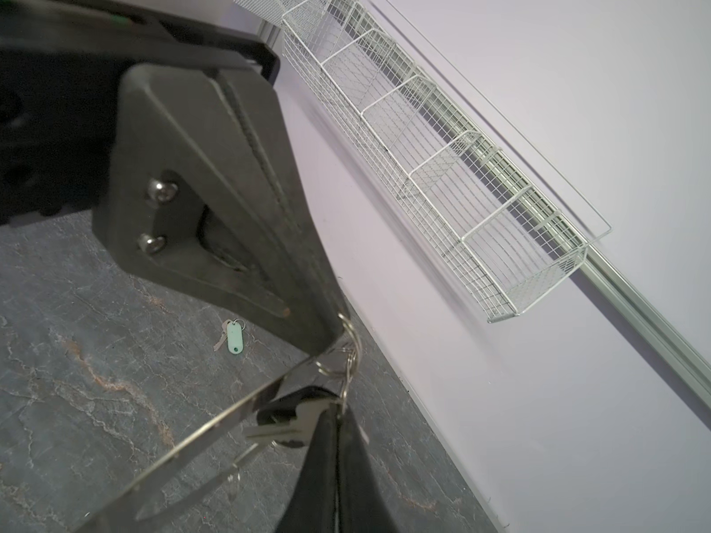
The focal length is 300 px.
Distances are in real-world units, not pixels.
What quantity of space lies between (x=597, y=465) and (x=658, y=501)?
0.069 m

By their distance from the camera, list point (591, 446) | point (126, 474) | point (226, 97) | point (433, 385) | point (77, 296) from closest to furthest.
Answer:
1. point (226, 97)
2. point (126, 474)
3. point (77, 296)
4. point (591, 446)
5. point (433, 385)

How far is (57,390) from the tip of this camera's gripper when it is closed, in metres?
0.364

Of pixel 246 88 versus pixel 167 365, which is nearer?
pixel 246 88

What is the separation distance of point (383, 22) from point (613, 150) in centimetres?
41.5

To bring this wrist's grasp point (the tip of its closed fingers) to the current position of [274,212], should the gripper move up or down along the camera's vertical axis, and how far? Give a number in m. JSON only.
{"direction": "up", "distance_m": 0.061}

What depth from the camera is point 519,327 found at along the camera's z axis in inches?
20.71

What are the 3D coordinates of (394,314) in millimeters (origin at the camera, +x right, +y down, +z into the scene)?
(80, 94, 641)

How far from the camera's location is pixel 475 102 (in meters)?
0.489

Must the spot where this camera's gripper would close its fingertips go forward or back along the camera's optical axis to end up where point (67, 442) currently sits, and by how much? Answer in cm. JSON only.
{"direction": "forward", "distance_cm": 17.8}

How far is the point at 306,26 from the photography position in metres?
0.568

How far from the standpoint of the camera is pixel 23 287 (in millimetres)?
312

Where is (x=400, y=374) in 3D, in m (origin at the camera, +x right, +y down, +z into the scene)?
(0.093, 0.212, 0.647)

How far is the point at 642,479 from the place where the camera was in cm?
47.2

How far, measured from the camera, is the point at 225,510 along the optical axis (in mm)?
328

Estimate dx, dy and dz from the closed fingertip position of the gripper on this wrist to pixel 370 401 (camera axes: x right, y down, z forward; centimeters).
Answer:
(3.2, 18.0, 45.6)

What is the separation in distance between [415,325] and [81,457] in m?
0.522

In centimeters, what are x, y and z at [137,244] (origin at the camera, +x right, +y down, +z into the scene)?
(-6.3, -0.6, 8.2)

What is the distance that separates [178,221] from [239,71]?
0.135 feet

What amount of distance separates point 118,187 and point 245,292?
0.041 metres

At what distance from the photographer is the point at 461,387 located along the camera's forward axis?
59.0cm

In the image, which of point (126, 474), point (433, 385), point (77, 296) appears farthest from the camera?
point (433, 385)

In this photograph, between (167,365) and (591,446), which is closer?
(167,365)

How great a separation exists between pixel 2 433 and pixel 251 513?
252 millimetres

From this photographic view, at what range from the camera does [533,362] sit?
0.523 m

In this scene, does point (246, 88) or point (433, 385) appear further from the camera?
point (433, 385)

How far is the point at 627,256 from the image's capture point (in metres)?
0.429
